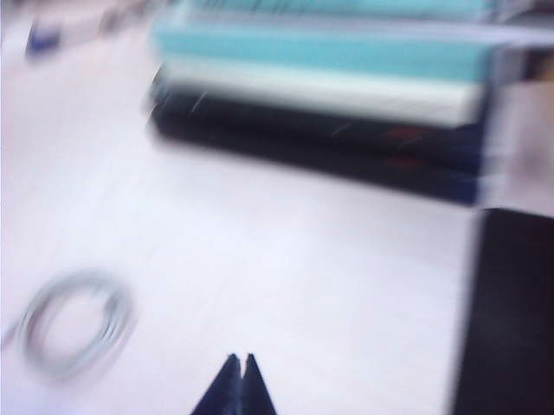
Prompt: How far across, left or right, is the coil at pixel x=74, y=323 from the jaws?
Response: 6.0in to the left.

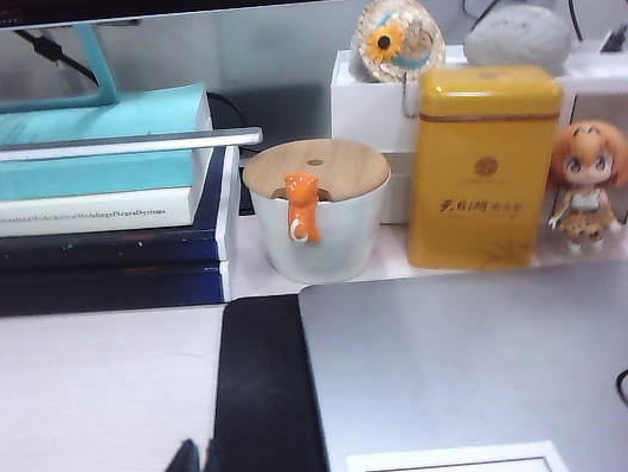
Prompt: How far across, left or right, is the grey laptop at pixel x=462, y=370 from the jaws?
Response: 4.5in to the right.

